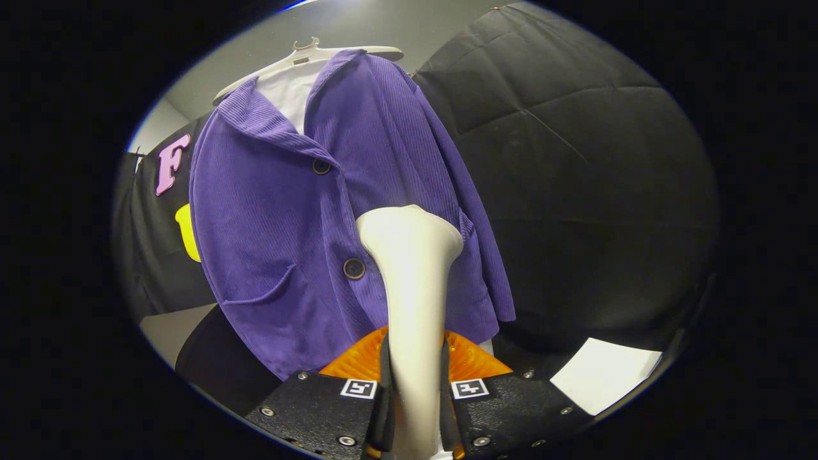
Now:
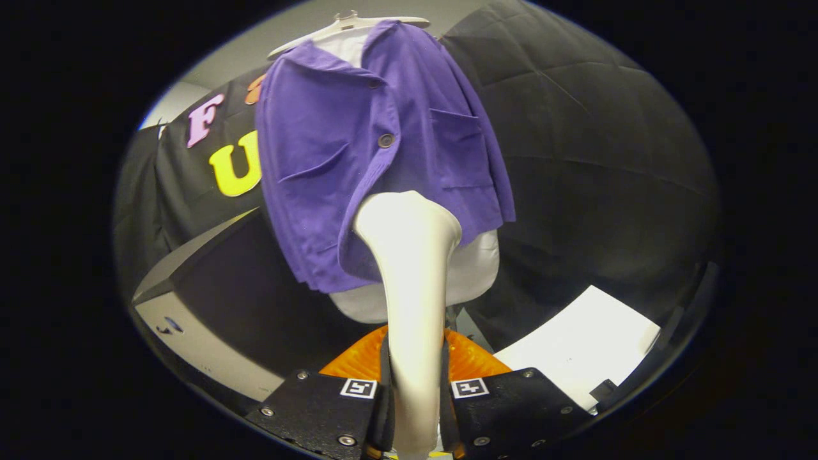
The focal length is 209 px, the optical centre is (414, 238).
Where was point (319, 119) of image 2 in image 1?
[252, 221]
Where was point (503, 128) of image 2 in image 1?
[484, 187]
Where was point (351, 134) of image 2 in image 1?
[296, 251]
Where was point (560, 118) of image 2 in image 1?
[552, 171]
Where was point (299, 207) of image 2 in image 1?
[254, 332]
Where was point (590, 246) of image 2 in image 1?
[588, 307]
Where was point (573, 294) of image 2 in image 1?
[572, 349]
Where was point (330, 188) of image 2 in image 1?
[282, 316]
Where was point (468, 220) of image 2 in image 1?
hidden
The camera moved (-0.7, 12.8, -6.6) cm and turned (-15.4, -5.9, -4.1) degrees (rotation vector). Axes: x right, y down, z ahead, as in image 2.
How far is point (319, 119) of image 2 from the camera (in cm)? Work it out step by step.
Match in image 1: (252, 221)
Lens distortion: too large to triangulate
Depth ≈ 24.5 cm
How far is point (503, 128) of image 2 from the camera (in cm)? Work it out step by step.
Match in image 1: (484, 187)
Lens distortion: too large to triangulate
Depth ≈ 66.4 cm
